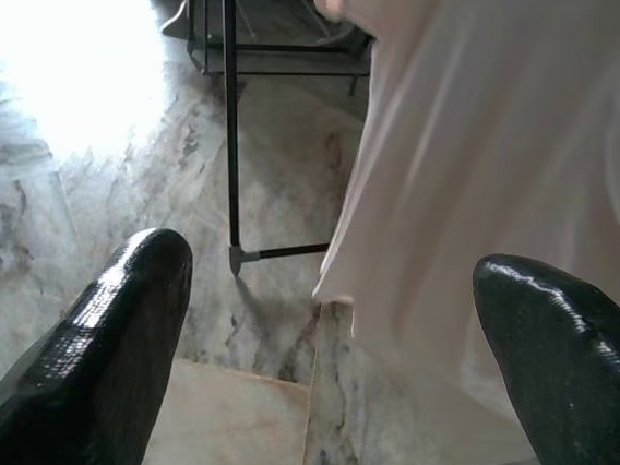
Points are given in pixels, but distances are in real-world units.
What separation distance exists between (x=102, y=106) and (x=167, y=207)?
35.7 cm

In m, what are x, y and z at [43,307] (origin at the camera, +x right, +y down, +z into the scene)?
(-0.444, 0.124, 0.725)

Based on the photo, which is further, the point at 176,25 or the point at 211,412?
the point at 176,25

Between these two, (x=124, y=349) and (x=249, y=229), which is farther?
(x=249, y=229)

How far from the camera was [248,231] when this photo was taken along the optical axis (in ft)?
2.94

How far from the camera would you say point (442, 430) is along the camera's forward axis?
724 millimetres

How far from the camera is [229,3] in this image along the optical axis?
24.54 inches

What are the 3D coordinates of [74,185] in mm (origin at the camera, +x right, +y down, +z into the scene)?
(-479, -97, 890)

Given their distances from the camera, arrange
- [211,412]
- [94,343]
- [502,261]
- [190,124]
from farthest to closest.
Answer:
[190,124]
[211,412]
[502,261]
[94,343]

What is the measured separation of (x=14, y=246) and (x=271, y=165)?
1.753ft

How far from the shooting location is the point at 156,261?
0.08m

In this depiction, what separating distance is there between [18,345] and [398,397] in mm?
618

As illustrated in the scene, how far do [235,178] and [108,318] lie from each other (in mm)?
686

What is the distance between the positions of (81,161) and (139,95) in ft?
0.84

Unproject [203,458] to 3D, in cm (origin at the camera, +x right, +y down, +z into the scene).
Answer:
(-15.4, 32.8, 63.3)

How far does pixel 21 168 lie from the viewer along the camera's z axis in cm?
89.1

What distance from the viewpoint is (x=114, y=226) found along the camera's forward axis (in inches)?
33.32

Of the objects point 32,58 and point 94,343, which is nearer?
point 94,343

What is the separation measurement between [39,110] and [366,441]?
3.225 ft

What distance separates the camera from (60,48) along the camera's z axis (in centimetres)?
115.2

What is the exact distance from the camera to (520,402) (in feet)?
0.26

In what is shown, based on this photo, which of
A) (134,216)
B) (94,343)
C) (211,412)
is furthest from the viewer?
(134,216)

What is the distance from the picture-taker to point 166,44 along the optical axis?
48.96 inches
